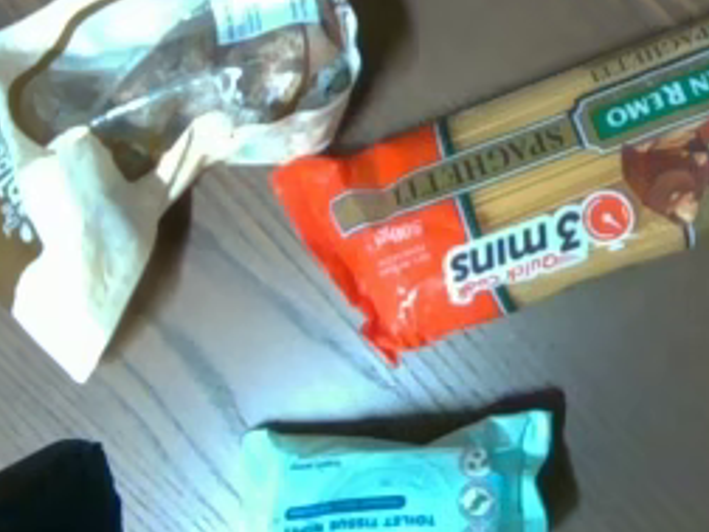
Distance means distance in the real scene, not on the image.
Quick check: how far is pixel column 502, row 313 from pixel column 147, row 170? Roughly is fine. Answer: 16 cm.
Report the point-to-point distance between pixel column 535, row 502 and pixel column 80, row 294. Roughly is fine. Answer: 20 cm.
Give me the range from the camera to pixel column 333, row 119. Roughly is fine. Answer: 36 cm.
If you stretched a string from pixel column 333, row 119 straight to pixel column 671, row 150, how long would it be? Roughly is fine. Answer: 13 cm.
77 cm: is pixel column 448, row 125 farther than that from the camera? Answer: No.
